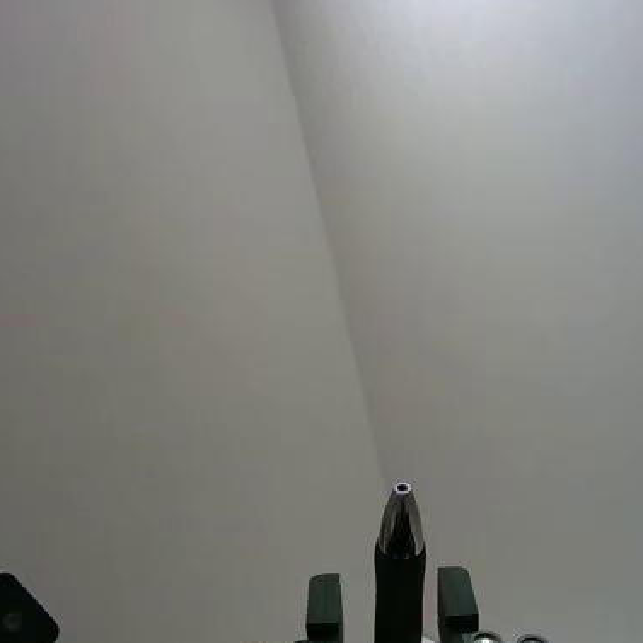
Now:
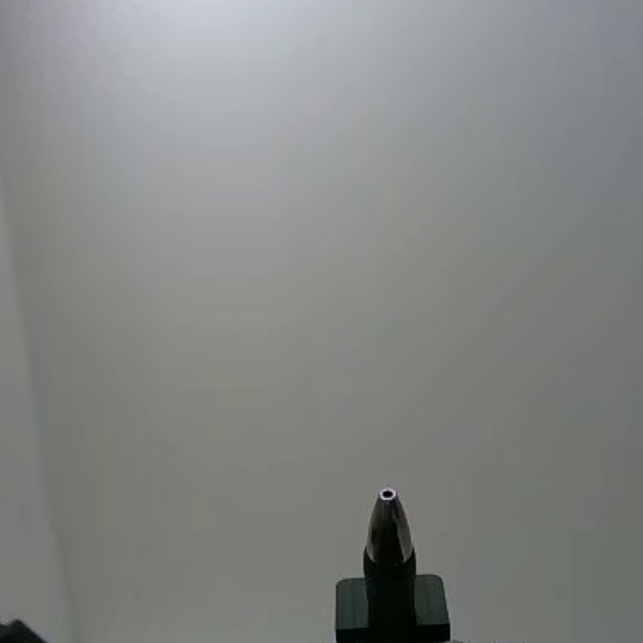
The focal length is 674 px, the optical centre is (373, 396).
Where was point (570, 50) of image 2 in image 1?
out of view
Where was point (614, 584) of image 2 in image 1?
out of view
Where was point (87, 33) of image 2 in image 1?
[374, 68]
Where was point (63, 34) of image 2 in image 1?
[354, 75]
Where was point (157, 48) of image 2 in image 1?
[438, 66]
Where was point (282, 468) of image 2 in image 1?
[600, 461]
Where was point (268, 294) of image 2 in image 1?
[571, 286]
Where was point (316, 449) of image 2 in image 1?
[636, 441]
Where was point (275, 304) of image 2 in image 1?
[579, 296]
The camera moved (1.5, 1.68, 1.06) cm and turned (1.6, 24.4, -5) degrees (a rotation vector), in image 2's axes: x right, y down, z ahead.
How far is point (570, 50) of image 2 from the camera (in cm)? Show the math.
Same point in image 1: out of view, so can't triangulate
Depth by eye ≈ 41.8 cm
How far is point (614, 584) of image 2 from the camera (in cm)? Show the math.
Same point in image 1: out of view, so can't triangulate
Depth by eye ≈ 46.0 cm
